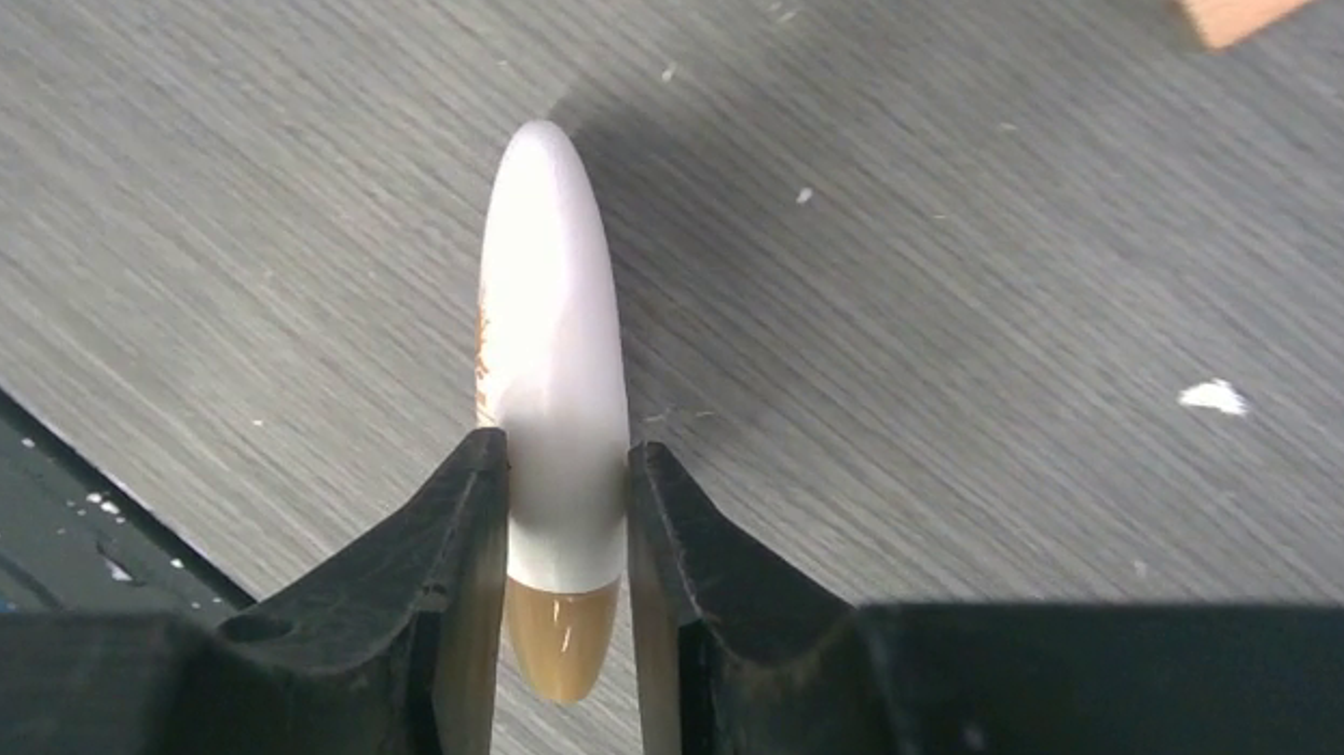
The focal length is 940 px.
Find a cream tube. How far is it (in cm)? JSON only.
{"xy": [546, 359], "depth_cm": 14.9}
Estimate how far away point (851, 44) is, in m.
0.166
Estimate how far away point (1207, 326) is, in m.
0.165
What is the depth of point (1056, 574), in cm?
18.7
